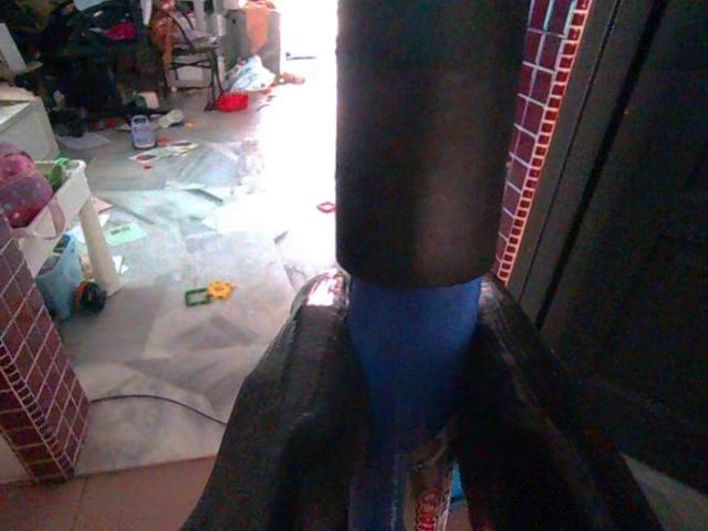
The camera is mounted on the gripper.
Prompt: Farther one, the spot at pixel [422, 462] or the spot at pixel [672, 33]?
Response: the spot at pixel [672, 33]

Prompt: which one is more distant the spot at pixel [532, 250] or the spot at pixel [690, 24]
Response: the spot at pixel [532, 250]

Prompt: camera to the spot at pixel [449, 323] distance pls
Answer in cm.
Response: 6.3 cm

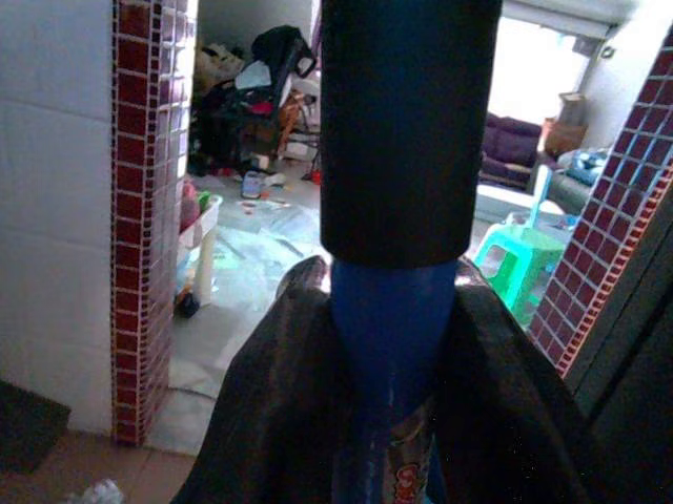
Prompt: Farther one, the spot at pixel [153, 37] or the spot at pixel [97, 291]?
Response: the spot at pixel [97, 291]

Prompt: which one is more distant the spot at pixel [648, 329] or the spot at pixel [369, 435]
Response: the spot at pixel [648, 329]

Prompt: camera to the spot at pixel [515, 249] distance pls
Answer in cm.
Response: 158.6 cm

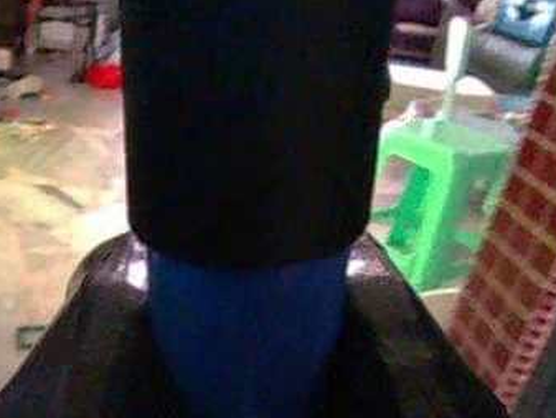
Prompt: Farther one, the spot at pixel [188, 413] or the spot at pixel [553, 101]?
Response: the spot at pixel [553, 101]

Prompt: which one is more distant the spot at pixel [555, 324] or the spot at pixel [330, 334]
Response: the spot at pixel [555, 324]

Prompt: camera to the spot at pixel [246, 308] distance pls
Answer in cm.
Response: 6.1 cm

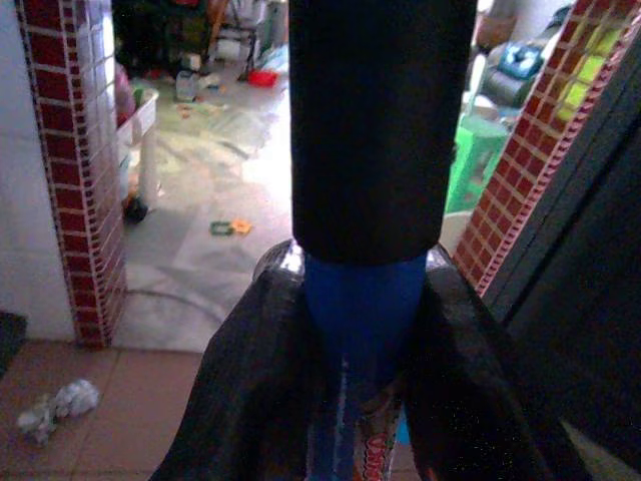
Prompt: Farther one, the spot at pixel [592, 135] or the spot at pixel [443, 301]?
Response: the spot at pixel [592, 135]

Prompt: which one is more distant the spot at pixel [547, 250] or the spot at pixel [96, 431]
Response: the spot at pixel [547, 250]

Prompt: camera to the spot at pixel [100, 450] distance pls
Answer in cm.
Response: 76.0 cm

